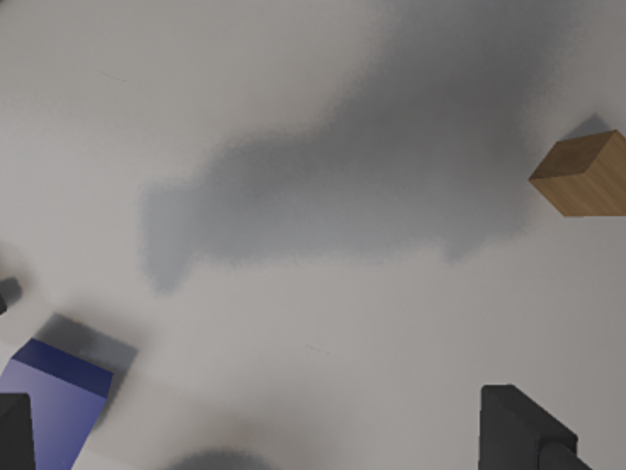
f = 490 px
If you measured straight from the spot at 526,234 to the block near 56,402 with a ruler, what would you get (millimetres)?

approx 239 millimetres

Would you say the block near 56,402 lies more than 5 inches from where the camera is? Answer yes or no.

Yes

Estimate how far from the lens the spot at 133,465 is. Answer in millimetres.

About 211 millimetres.

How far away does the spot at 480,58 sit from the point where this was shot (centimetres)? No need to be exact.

The depth is 26 centimetres.

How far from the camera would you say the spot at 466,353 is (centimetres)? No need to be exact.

I'd estimate 26 centimetres.

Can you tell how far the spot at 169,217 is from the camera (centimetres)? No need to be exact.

Estimated at 21 centimetres.

